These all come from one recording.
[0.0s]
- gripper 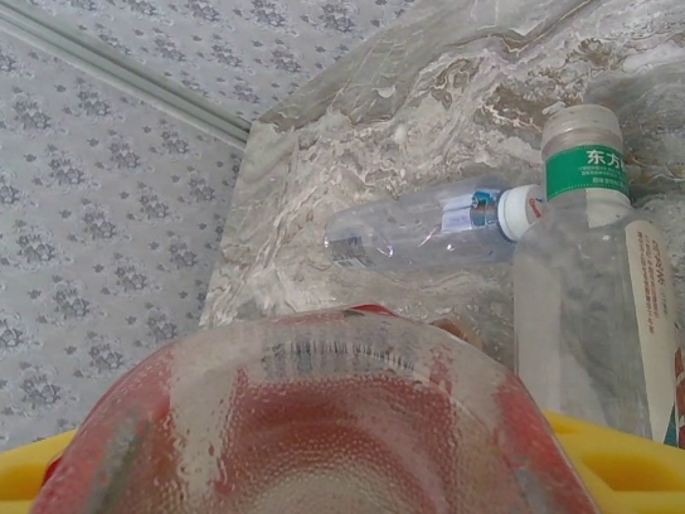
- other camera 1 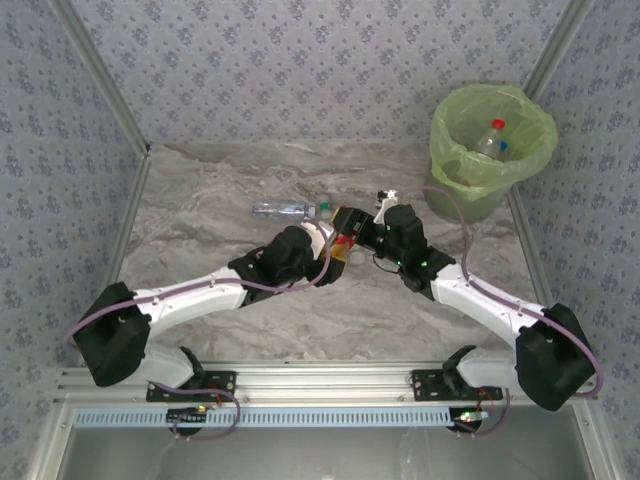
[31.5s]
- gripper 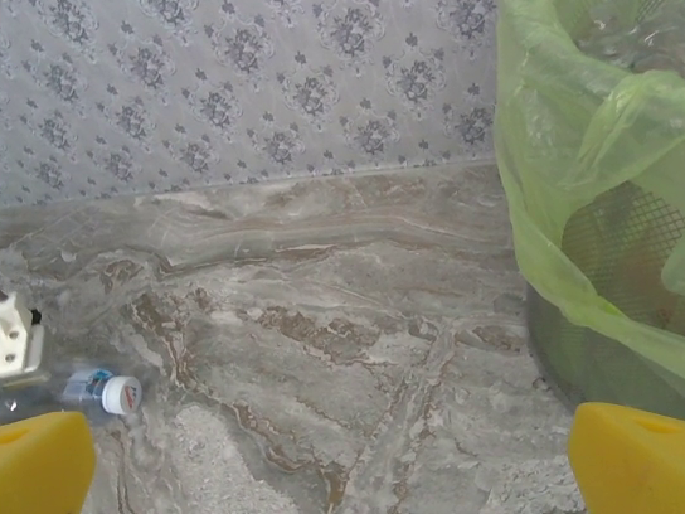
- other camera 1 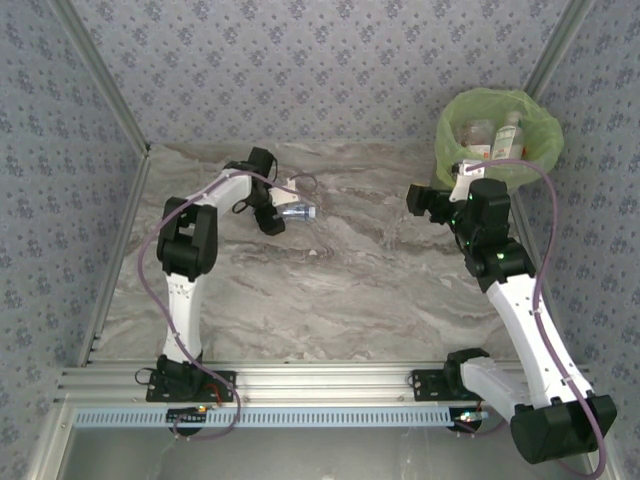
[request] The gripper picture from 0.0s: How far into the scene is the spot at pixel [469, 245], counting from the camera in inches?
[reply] 12.7 in
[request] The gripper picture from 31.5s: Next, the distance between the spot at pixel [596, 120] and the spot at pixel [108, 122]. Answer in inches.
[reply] 23.0 in
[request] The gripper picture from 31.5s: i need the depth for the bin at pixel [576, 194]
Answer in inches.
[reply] 7.4 in
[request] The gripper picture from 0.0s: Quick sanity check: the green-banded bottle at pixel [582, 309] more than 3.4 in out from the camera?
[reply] yes
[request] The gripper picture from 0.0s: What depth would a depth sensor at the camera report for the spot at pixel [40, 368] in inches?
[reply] 24.3 in
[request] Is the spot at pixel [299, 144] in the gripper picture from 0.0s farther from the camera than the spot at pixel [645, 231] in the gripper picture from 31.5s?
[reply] yes
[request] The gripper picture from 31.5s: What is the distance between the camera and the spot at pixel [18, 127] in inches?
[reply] 24.2 in
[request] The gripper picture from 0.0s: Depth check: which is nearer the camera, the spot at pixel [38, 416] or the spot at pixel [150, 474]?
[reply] the spot at pixel [150, 474]
